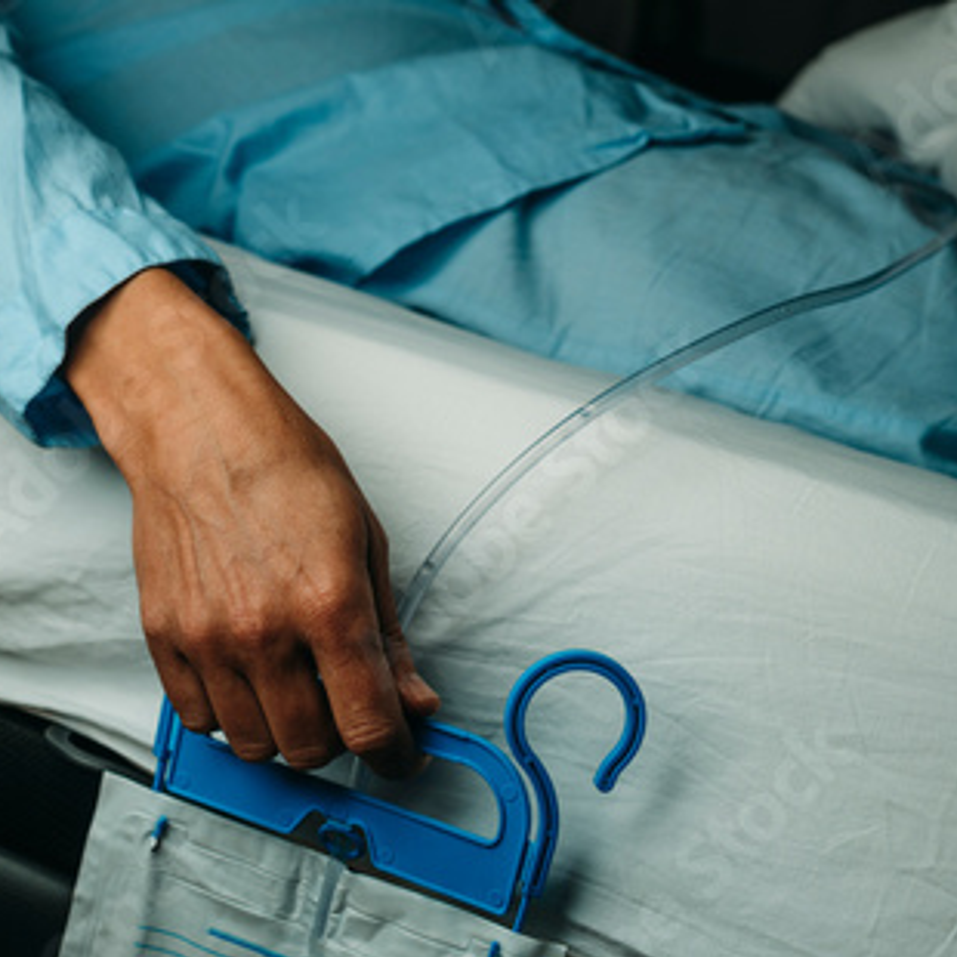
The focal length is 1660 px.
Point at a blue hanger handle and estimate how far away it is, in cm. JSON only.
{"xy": [396, 825], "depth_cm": 57.1}
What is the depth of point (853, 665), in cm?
56.1
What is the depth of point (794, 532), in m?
0.57
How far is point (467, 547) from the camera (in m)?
0.60
